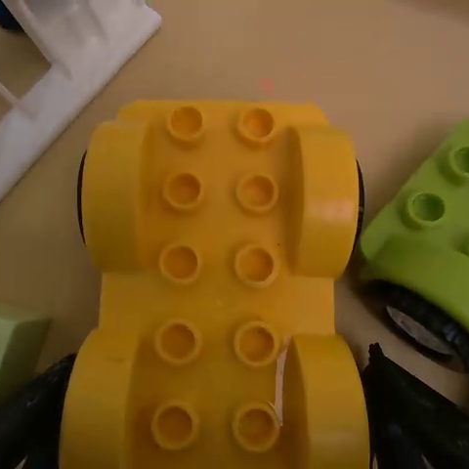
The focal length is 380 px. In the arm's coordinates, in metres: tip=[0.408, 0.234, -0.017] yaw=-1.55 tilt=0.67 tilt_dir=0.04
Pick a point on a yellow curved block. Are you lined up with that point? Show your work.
Yellow curved block: pixel (219, 205)
Going straight down, the gripper lands at: (222, 376)
Offset right in the image ≈ 0.000 m
Offset up in the image ≈ 0.037 m
Image right, in the arm's axes = (cos(yaw), sin(yaw)) = (cos(-1.55), sin(-1.55)) = (0.021, -1.000)
Image up, in the arm's axes = (-sin(yaw), cos(yaw)) = (1.000, 0.021)
Move = offset right * image right + offset up * image up = 0.000 * (0.021, -1.000) + 0.037 * (1.000, 0.021) = (0.037, 0.001) m
Target = tip + move = (0.408, 0.234) + (0.037, 0.001) = (0.445, 0.235) m
Distance to move = sqrt(0.037^2 + 0.001^2) = 0.037 m
Lined up (within 0.02 m)? 0.037 >= 0.02, so no
